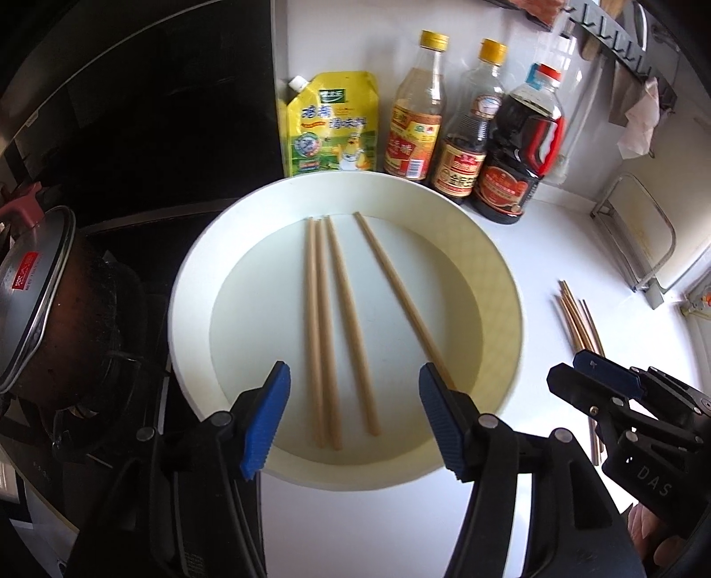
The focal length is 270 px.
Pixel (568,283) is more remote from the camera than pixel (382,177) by 5.0 cm.
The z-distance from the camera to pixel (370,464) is 17.8 cm.
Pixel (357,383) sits 21.4 cm from the camera.
